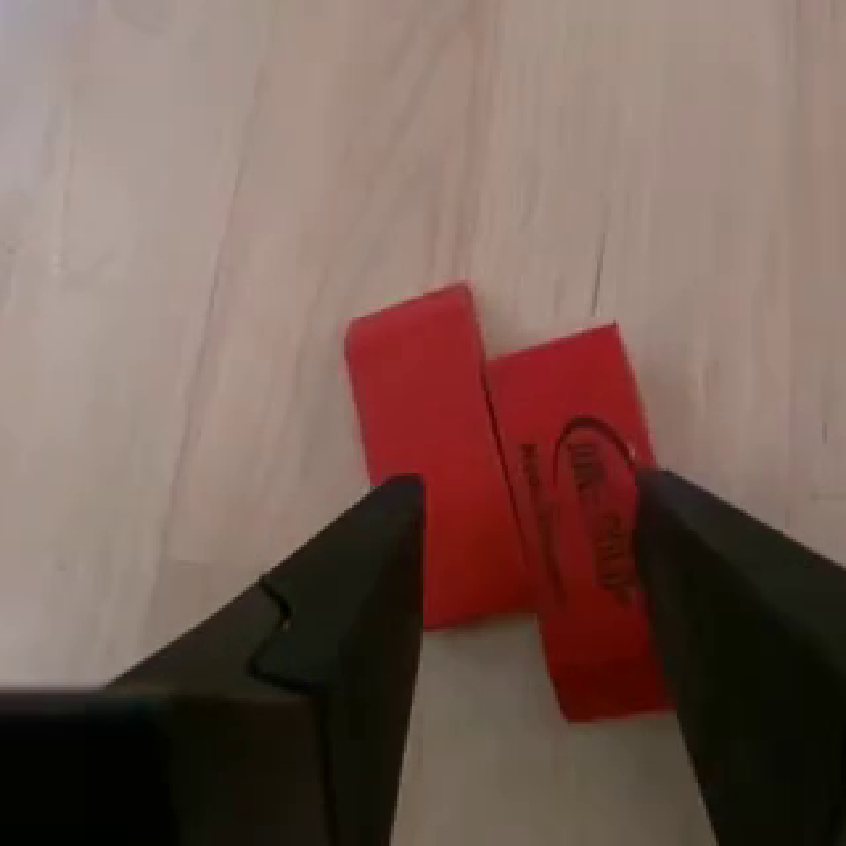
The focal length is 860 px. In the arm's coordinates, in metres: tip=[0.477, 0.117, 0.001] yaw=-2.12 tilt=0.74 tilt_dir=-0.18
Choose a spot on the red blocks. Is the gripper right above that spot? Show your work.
Red blocks: at (519, 516)
Where the gripper would land: (553, 515)
Gap right in the picture ≈ -0.004 m
Gap up in the picture ≈ 0.000 m
Picture right, in the arm's axes = (cos(yaw), sin(yaw)) = (cos(-2.12), sin(-2.12)) = (-0.522, -0.853)
Picture up, in the arm's axes = (-sin(yaw), cos(yaw)) = (0.853, -0.522)
Move = gap right × picture right + gap up × picture up = -0.004 × (-0.522, -0.853) + 0.000 × (0.853, -0.522) = (0.002, 0.003) m
New position = tip + move = (0.477, 0.117) + (0.002, 0.003) = (0.479, 0.120) m
Length of the move = √(0.002² + 0.003²) = 0.004 m
Lined up (within 0.02 m)? 0.004 < 0.02, so yes
